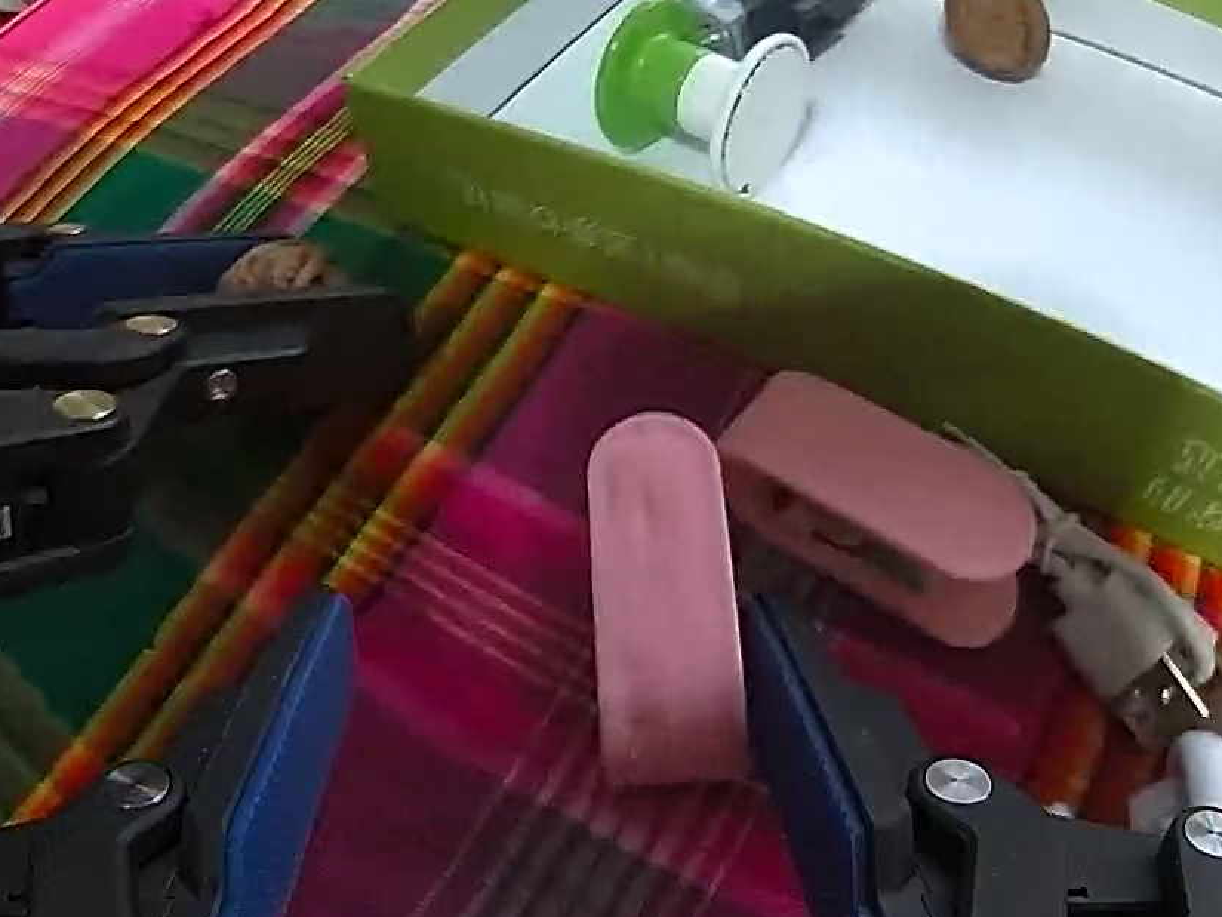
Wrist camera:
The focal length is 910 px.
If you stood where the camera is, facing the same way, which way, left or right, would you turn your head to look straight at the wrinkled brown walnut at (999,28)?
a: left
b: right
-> b
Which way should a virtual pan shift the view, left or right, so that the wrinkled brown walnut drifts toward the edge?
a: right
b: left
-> b
